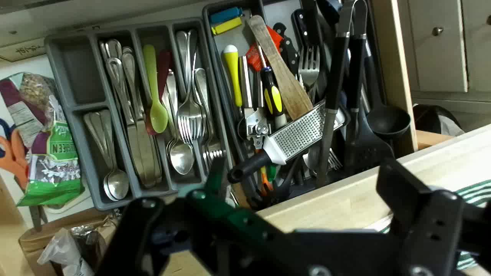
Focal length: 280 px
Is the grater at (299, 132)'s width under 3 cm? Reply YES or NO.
NO
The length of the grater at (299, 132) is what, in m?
~0.133 m
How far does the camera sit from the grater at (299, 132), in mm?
~558 mm
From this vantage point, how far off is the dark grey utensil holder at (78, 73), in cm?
~49.3 cm
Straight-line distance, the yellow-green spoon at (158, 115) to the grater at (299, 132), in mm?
~271 mm
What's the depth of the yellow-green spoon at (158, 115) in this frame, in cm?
~51.5 cm
